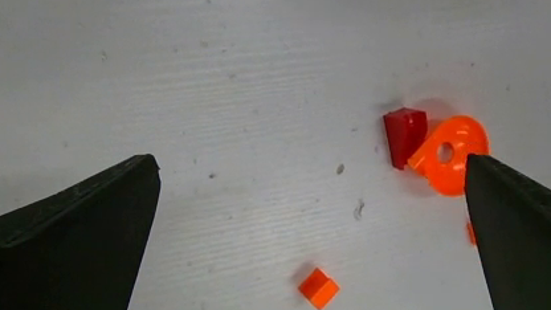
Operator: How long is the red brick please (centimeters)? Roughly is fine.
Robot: roughly 3 centimetres
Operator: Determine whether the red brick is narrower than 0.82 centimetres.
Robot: no
